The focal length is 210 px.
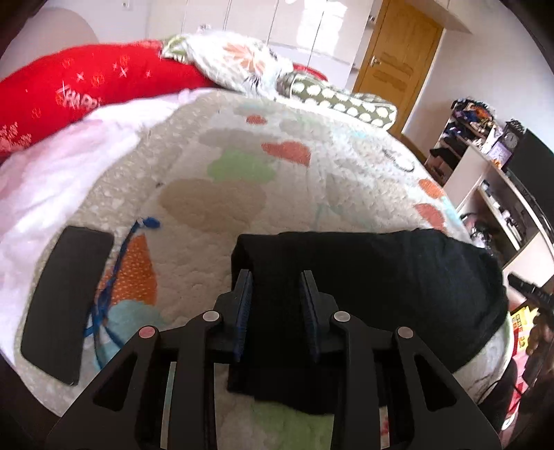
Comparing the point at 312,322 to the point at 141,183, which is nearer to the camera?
the point at 312,322

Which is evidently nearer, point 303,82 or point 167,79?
point 167,79

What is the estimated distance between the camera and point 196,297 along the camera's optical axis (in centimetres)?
16.3

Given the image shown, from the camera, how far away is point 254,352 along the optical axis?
5.19 inches

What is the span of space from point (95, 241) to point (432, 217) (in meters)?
0.52

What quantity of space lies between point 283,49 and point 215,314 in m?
2.21

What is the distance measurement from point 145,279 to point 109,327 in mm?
57

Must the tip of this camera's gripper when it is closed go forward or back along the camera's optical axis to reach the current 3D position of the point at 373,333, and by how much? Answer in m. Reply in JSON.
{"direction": "back", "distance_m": 0.061}

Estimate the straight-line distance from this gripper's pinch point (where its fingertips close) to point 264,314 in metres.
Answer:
0.03

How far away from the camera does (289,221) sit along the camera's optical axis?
0.25 metres

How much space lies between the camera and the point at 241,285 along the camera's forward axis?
0.10m

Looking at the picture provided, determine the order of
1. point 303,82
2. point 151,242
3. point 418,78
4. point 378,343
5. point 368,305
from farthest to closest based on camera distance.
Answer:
point 418,78
point 303,82
point 151,242
point 368,305
point 378,343

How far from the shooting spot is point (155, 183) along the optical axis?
0.24 metres

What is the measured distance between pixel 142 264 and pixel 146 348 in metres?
0.14

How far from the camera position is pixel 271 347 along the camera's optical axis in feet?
0.44

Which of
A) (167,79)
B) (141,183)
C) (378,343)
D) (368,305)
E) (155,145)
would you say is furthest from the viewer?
(167,79)

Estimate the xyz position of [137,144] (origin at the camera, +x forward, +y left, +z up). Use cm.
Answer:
(29.4, 23.6, 14.2)

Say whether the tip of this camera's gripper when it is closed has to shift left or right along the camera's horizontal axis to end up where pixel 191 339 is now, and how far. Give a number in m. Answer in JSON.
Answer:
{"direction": "left", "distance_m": 0.028}

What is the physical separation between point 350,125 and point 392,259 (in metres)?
0.52

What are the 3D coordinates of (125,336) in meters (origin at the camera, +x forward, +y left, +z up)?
(0.121, 0.117, -0.086)

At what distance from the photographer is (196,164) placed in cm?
28.7

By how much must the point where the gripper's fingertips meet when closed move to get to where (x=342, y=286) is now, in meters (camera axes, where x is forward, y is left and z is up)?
(0.037, -0.057, -0.015)

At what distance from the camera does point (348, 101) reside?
0.60 m

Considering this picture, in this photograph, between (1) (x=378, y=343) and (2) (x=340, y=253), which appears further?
(2) (x=340, y=253)

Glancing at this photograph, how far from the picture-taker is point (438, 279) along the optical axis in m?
0.20

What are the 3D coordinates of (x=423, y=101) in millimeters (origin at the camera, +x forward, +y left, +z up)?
(2113, -2132, 1787)

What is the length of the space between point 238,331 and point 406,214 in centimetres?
34.7
